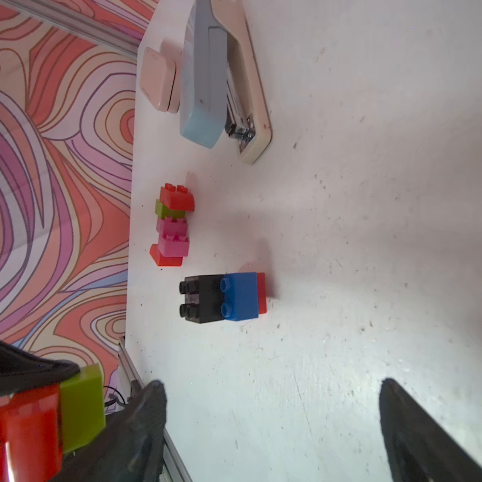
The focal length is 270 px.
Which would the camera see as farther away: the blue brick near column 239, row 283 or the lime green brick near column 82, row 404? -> The blue brick, by depth.
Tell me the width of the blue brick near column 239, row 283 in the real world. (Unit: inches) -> Roughly 0.9 inches.
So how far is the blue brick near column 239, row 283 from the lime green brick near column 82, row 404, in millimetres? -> approx 106 millimetres
